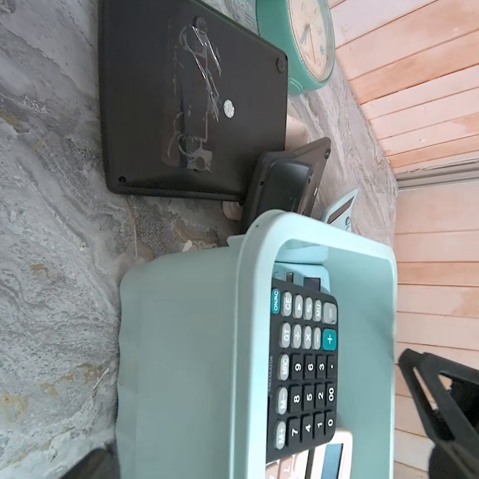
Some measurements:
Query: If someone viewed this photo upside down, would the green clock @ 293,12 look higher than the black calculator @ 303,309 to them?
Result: no
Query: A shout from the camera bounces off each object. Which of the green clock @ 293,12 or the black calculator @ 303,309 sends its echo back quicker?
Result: the black calculator
